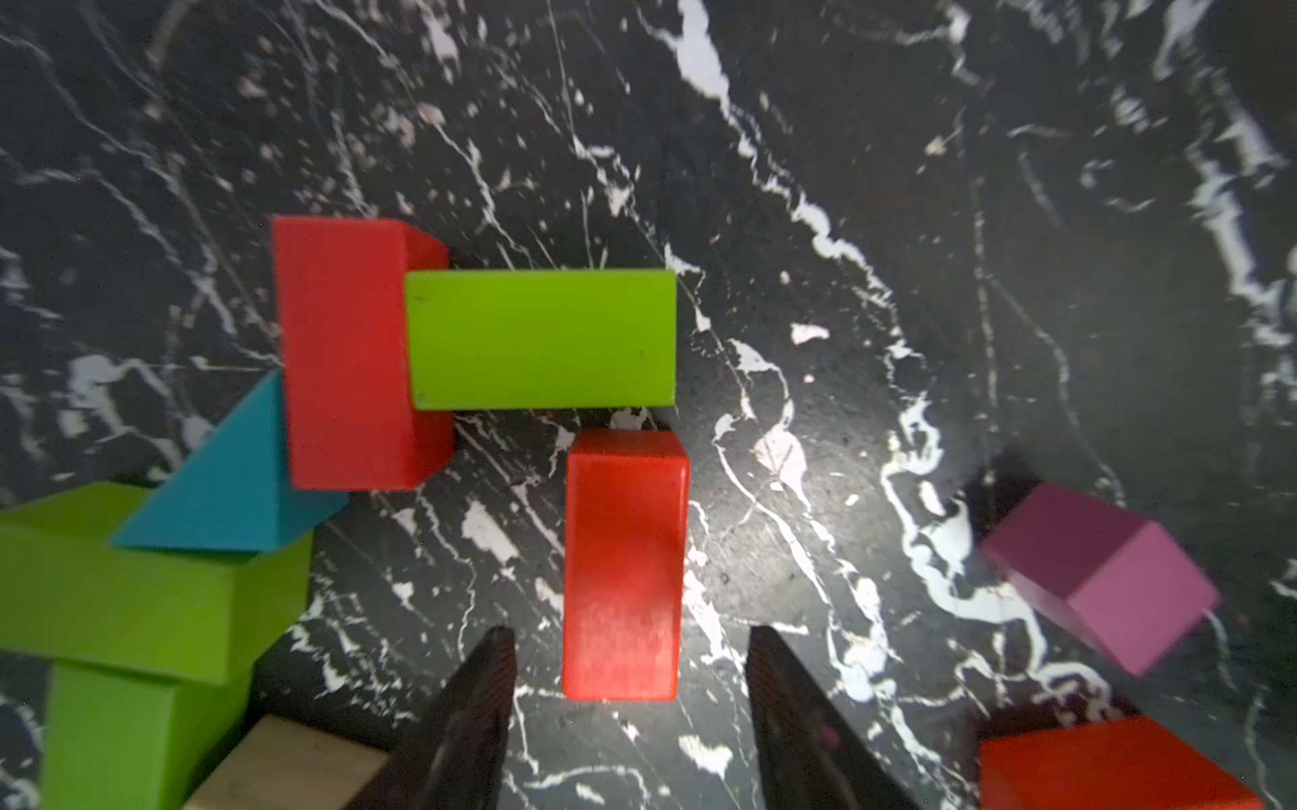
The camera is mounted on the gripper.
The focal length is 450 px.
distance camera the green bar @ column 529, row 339 The depth is 10.1 cm.
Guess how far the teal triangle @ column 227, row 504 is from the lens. Around 10.3 cm.
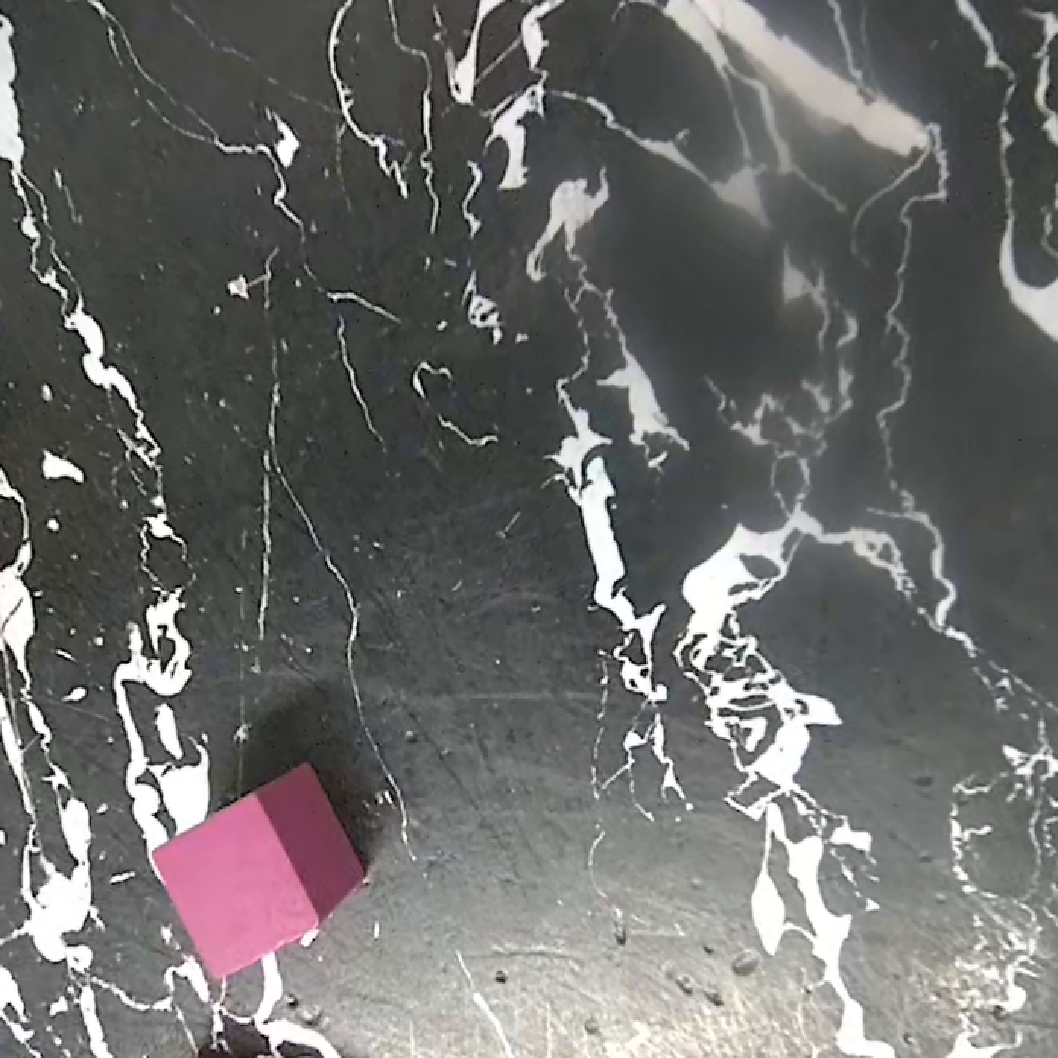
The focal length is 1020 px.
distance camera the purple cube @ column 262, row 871 The depth is 21.3 cm.
